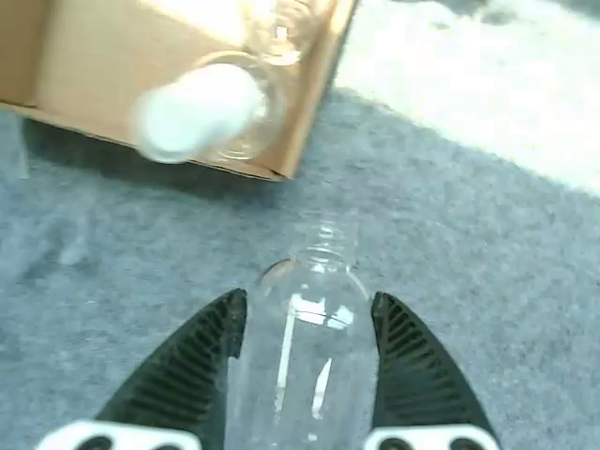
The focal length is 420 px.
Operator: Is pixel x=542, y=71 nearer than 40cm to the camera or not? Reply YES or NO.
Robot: YES
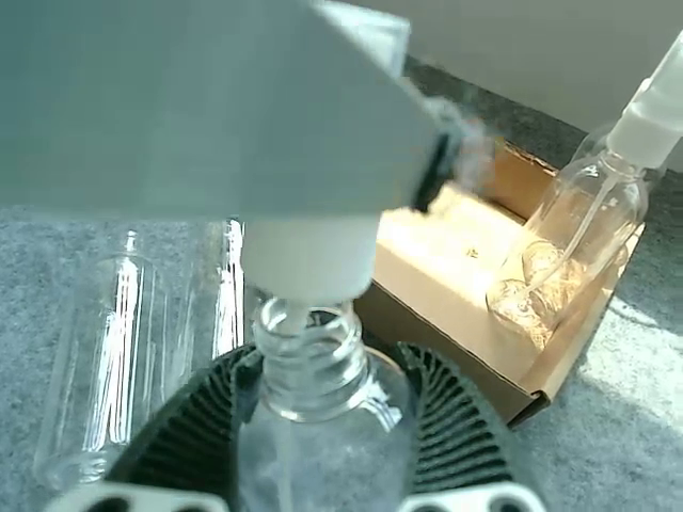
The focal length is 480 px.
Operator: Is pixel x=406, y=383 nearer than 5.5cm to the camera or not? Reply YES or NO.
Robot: NO
